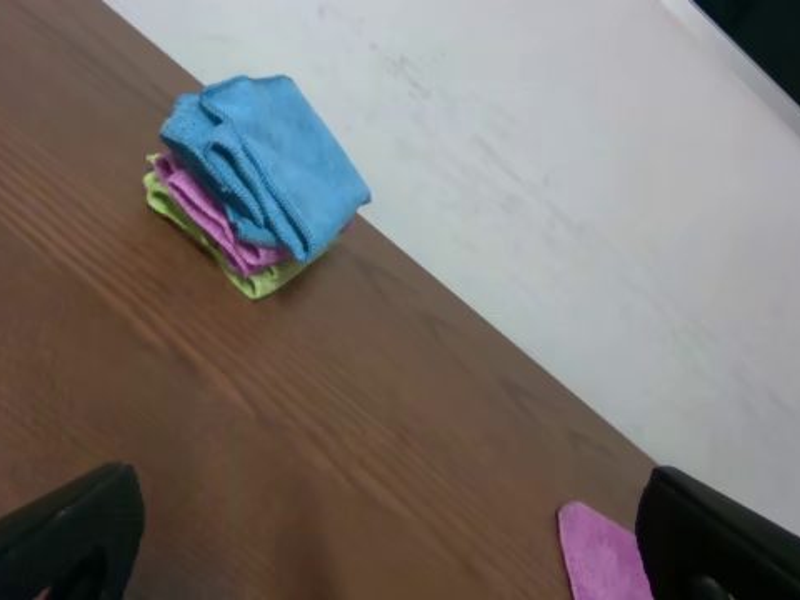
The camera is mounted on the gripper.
[request] Is the horizontal gap from the blue cloth at (245,134) to the right edge bigger than half the image width?
[reply] yes
[request] Assuming grippers parked at each side edge of the image and the closer one picks things up, will the right gripper pick up the blue cloth at (245,134)?
[reply] no
